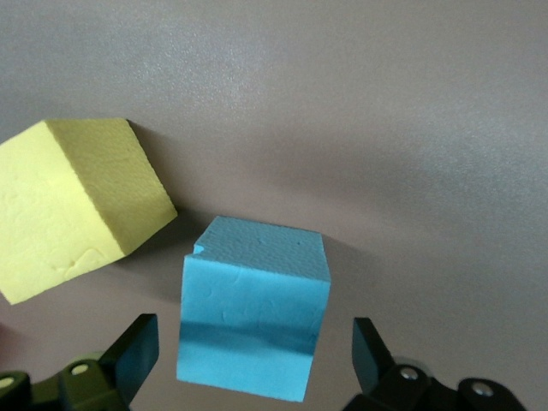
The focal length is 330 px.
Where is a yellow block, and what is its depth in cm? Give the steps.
Location: (84, 199)
Edge pixels: (33, 126), (95, 268)
Apparent size = sqrt((95 - 33)^2 + (268 - 126)^2) = 155 px
Physical size: about 5.9 cm
Depth = focal length * physical size / apparent size = 330 * 5.9 / 155 = 12.6 cm
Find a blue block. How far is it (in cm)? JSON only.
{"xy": [258, 280], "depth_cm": 13.2}
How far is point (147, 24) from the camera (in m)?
0.16
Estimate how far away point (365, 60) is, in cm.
16.2
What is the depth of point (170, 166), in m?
0.18
